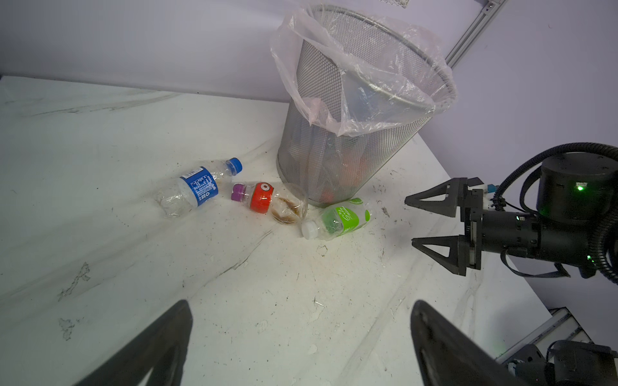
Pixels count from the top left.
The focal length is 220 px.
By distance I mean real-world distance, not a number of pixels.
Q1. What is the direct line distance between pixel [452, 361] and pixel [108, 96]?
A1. 66.6 cm

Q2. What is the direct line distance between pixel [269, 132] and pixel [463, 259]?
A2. 47.8 cm

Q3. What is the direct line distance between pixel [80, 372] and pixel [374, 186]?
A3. 60.2 cm

